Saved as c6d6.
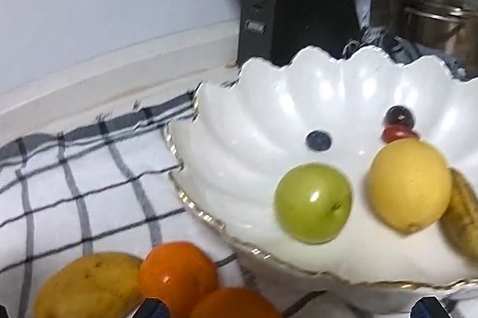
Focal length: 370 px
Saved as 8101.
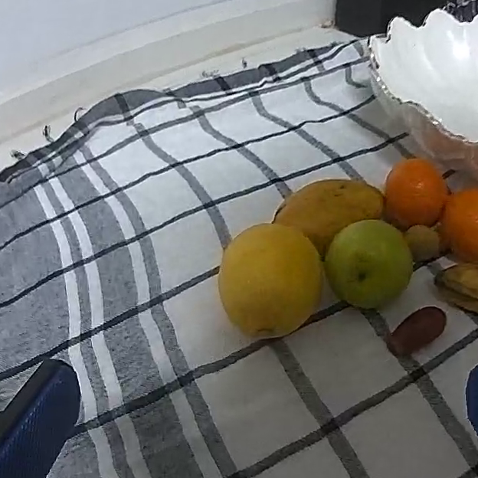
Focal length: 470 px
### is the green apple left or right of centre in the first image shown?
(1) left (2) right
2

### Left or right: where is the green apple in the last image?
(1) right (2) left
1

